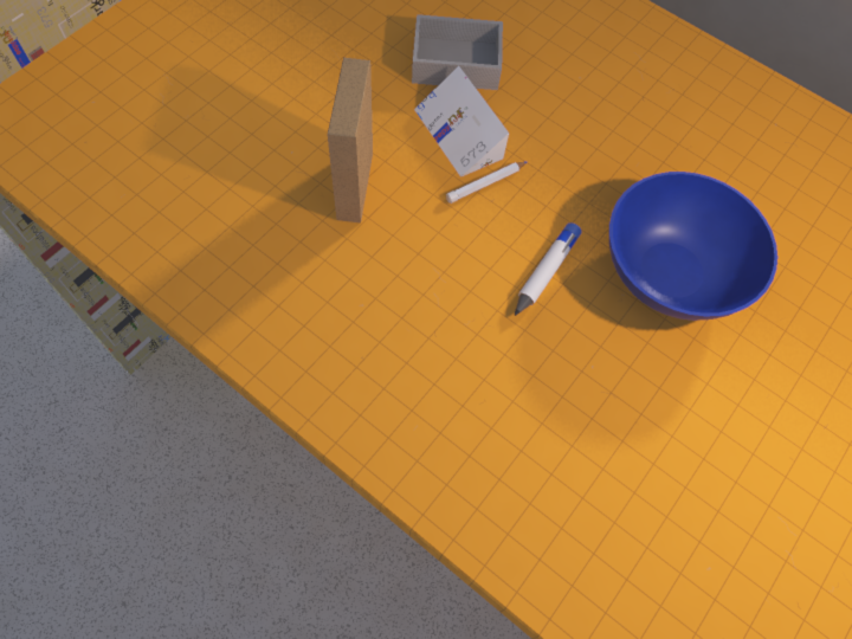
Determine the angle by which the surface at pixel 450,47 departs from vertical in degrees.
90°
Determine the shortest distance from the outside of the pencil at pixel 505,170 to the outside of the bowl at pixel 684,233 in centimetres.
11.5 centimetres
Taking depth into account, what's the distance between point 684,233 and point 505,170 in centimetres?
18.6 centimetres
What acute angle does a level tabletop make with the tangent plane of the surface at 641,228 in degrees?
42°
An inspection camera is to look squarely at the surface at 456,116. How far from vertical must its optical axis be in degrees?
38°
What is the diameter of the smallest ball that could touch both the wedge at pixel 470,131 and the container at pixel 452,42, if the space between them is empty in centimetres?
0.9 centimetres
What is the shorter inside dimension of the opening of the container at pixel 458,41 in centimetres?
6.0 centimetres
